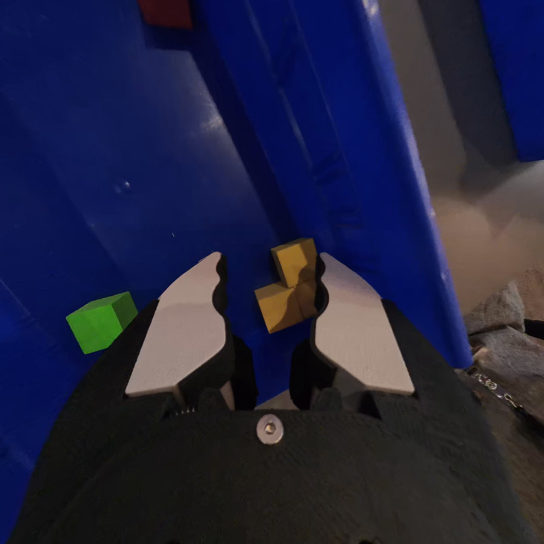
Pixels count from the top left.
Query: Who's farther from the camera here, the surface at <422, 25> or the surface at <361, 82>?
Result: surface at <422, 25>
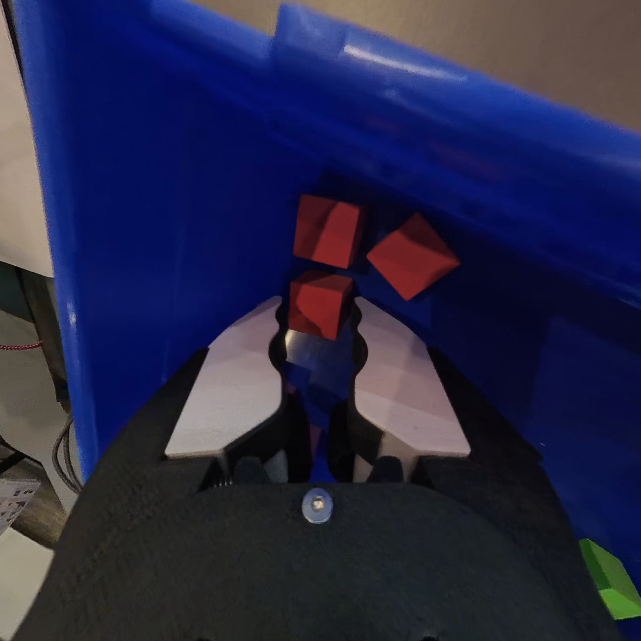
Query: Who's farther from the camera here, the surface at <163, 431> or the surface at <266, 182>?
Result: surface at <266, 182>
